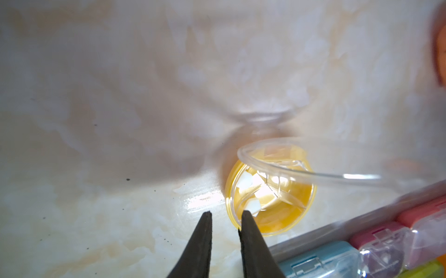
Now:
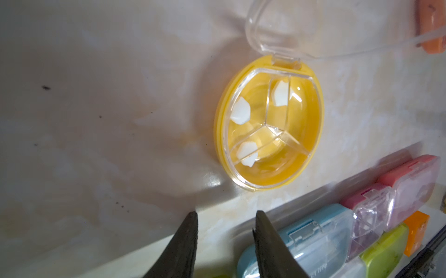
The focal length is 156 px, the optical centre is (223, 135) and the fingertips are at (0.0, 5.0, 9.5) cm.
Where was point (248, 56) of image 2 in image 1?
[250, 137]
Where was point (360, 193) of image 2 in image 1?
[371, 232]
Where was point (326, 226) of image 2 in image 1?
[328, 263]
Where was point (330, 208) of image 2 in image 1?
[335, 245]
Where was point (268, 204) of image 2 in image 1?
[275, 239]
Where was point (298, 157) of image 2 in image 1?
[296, 209]
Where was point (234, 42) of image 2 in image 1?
[239, 130]
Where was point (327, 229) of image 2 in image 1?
[329, 266]
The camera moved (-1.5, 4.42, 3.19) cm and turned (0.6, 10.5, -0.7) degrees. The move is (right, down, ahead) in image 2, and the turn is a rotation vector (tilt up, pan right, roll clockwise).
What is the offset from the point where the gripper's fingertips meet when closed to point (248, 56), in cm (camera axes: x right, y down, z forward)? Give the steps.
In image 1: (250, 137)
Lens distortion: small
With the camera's turn undone = (250, 137) rotated by (-0.6, -10.5, 0.7) degrees = (221, 139)
Disparity in y = 139 - 56 = 83 px
Pixels from centre = 139 - 135 = 4 px
Depth = (focal length × move down - pixels from centre × move ahead) / disparity = (156 × 4.42 - 4 × 3.19) / 83 = (689.52 - 12.76) / 83 = 676.76 / 83 = 8.2 cm
Right of the camera ≈ 1.3 cm
Down from the camera ≈ -3.9 cm
Offset = (right, down, depth) - fingertips = (1.3, -3.9, 8.2) - (0.0, 5.0, 9.5) = (1.3, -8.9, -1.3) cm
Would the fingertips close on that exact spot? no
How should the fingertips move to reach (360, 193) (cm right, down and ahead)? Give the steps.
In image 1: (371, 232)
Lens distortion: small
With the camera's turn undone = (371, 232) rotated by (-0.6, -10.5, 0.7) degrees = (324, 222)
Disparity in x = 324 - 360 = -36 px
Pixels from centre = 324 - 223 = 101 px
Depth = (focal length × move right - pixels from centre × move ahead) / disparity = (156 × (-1.5) - 101 × 3.19) / (-36) = (-234 - 322.19) / (-36) = -556.19 / (-36) = 15.4 cm
Right of the camera ≈ 13.5 cm
Down from the camera ≈ 5.4 cm
Offset = (right, down, depth) - fingertips = (13.5, 5.4, 15.4) - (0.0, 5.0, 9.5) = (13.5, 0.4, 5.9) cm
Would the fingertips close on that exact spot? no
